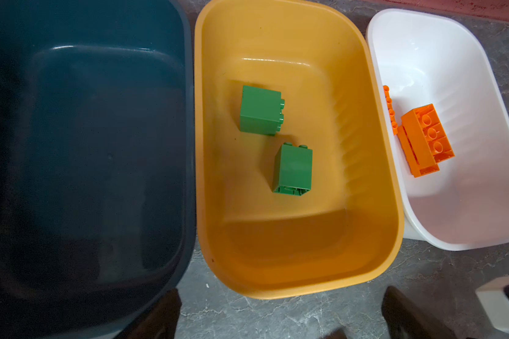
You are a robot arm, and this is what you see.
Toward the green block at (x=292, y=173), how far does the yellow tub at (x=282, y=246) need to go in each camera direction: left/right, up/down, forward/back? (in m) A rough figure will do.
right: 0.01m; up: 0.07m; back: 0.01m
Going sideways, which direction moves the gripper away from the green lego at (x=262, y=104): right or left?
right
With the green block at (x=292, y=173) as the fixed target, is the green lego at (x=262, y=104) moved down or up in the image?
down
